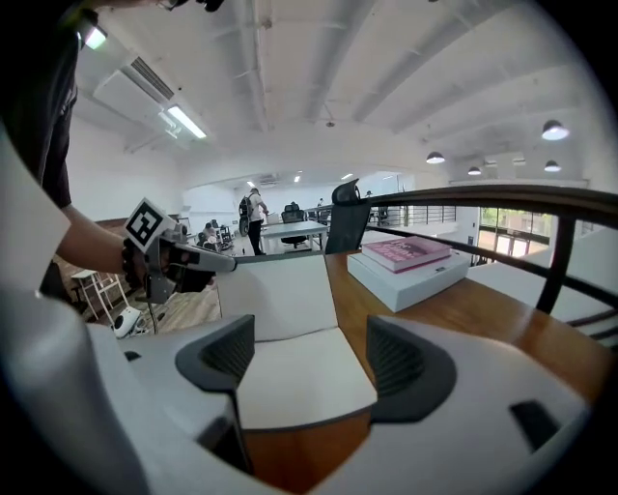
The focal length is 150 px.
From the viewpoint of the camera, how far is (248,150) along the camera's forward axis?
11.163 feet

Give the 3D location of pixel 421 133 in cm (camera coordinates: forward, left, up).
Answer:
(340.8, -377.8, 370.4)

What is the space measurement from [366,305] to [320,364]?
18.2cm

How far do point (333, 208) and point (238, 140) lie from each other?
3.88 meters

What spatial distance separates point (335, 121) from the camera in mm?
3505

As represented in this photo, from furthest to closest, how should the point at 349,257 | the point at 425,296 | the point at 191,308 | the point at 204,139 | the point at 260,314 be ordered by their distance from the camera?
the point at 204,139
the point at 191,308
the point at 349,257
the point at 425,296
the point at 260,314

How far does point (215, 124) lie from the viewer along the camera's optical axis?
2514 mm

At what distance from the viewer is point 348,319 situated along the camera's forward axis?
0.27 meters

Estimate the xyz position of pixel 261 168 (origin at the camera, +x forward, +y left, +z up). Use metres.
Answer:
(3.610, 1.289, 2.077)

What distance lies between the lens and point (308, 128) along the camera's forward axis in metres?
3.50

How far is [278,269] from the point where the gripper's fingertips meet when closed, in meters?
0.15

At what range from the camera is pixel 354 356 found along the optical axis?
0.18 meters

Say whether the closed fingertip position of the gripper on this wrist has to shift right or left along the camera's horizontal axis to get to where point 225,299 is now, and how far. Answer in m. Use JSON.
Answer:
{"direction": "left", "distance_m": 0.130}

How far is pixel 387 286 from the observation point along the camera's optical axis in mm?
282

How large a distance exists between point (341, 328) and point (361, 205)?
787 millimetres

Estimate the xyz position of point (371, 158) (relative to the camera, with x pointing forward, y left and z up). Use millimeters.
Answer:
(4020, -2000, 2756)

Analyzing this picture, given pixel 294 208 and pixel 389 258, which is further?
pixel 294 208

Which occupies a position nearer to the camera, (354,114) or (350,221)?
(350,221)

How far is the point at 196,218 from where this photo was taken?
13.420 ft

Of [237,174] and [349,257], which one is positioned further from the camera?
[237,174]

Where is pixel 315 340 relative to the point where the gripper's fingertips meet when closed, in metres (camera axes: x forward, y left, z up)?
(0.116, -0.019, -0.111)

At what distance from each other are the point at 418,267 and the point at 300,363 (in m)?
0.34

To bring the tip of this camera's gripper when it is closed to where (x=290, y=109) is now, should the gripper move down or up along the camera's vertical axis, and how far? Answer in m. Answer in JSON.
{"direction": "up", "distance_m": 3.304}

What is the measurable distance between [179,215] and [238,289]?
4.70 meters

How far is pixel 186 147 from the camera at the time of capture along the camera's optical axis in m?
2.87

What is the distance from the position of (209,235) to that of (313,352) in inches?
173.55

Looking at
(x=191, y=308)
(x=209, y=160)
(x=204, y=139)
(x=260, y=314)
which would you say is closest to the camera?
(x=260, y=314)
